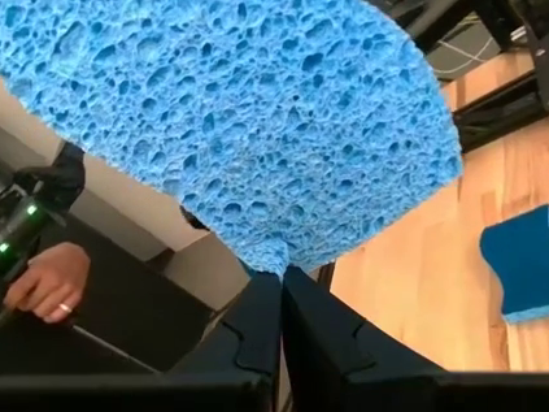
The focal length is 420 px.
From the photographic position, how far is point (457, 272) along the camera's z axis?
1.492 ft

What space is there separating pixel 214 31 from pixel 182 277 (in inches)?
147.71

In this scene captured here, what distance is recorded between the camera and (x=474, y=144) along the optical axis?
0.552 metres

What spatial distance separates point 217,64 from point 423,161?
56 mm

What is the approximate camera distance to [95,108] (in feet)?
0.320

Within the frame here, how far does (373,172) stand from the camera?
0.108m

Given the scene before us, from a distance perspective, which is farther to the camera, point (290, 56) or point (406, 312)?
point (406, 312)

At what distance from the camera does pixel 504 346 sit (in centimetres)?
36.9

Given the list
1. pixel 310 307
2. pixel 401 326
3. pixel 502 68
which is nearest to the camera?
pixel 310 307

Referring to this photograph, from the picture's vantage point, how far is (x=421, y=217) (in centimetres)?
55.2

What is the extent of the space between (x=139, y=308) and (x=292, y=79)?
99.71 inches

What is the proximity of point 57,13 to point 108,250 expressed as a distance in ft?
8.257

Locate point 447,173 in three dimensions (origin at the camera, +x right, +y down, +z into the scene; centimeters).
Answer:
(4.4, -0.8, 11.1)

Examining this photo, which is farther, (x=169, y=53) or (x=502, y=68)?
(x=502, y=68)

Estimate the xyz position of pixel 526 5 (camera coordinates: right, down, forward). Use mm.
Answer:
(244, -195, 429)

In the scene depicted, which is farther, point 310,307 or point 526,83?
point 526,83

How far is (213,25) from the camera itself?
9.5cm

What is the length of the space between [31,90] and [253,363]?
81mm

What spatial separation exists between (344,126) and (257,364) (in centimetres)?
6.4

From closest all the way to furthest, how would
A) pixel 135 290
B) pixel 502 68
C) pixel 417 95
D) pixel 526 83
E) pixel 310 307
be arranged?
pixel 310 307 → pixel 417 95 → pixel 526 83 → pixel 502 68 → pixel 135 290

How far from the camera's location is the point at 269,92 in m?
0.100

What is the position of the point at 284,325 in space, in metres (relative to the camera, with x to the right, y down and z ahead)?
(0.002, 0.026, 0.091)

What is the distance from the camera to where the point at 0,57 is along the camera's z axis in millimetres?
93
